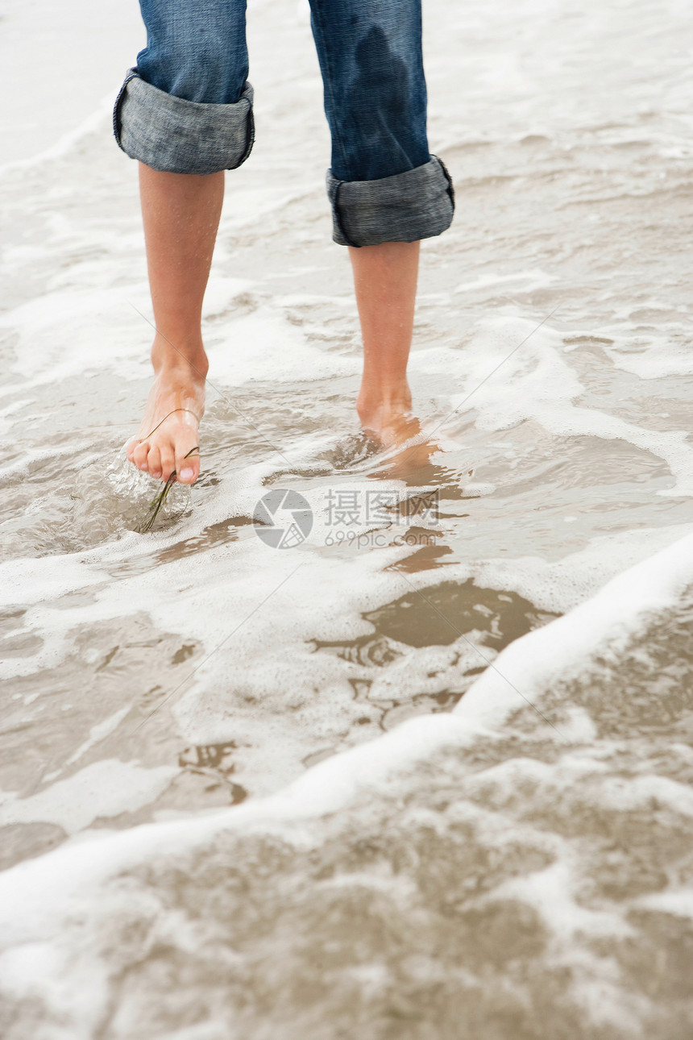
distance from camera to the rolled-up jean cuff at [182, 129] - 156cm
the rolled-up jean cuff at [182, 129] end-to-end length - 18cm
